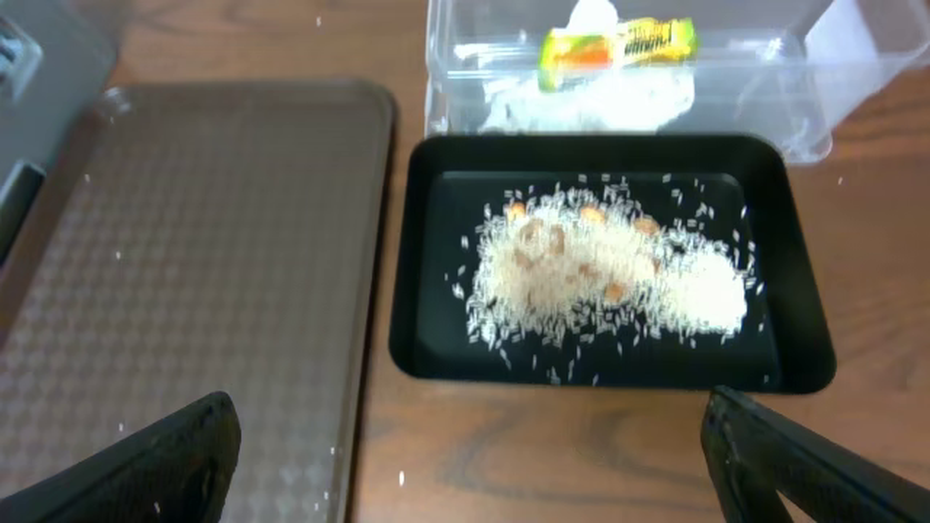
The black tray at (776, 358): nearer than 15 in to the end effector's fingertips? yep
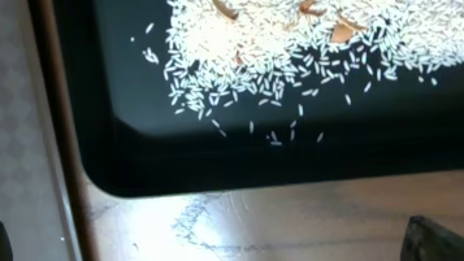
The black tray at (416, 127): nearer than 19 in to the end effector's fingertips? yep
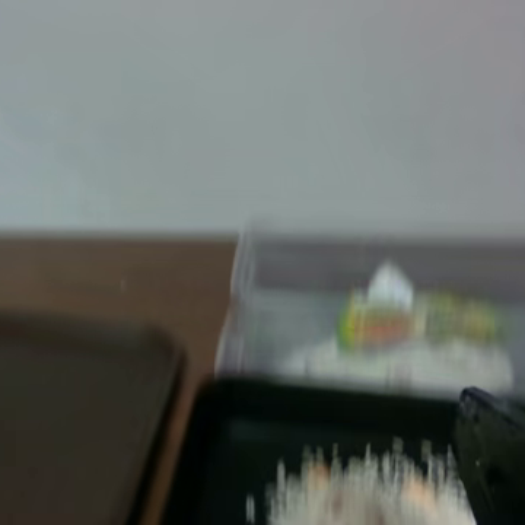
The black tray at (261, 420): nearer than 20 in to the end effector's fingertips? yep
